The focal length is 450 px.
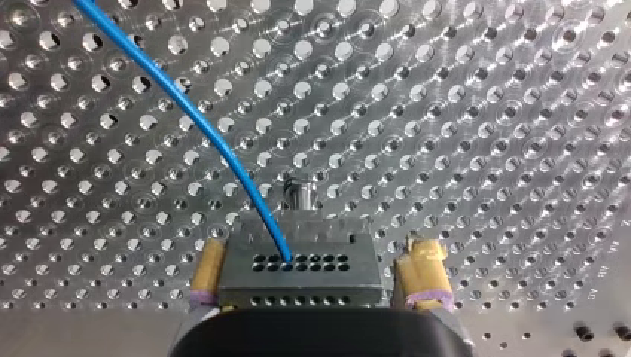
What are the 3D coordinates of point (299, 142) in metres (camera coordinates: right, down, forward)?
(-0.010, -0.027, 0.243)

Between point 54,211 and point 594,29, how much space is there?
0.304 m

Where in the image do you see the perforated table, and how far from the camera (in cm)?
(482,112), 23.9 cm

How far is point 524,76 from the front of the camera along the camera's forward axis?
230mm

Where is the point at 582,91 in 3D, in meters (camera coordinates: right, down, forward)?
(0.138, -0.052, 0.235)

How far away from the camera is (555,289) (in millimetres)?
306

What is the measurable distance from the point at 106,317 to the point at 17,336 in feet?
0.222

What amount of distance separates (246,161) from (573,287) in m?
0.236

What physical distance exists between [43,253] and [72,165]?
0.068 metres

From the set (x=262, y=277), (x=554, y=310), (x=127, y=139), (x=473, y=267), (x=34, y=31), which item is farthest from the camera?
(x=554, y=310)

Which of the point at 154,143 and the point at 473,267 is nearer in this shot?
the point at 154,143

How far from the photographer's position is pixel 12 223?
263 millimetres

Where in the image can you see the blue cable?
(185, 104)

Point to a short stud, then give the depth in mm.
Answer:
(298,195), 253 mm

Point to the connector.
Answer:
(298, 271)

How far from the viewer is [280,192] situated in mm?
259

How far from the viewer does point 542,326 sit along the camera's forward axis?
1.063ft

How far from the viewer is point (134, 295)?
0.294 m

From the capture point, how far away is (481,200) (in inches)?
10.50

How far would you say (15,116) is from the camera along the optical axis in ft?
0.756

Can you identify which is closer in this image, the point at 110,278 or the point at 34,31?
the point at 34,31
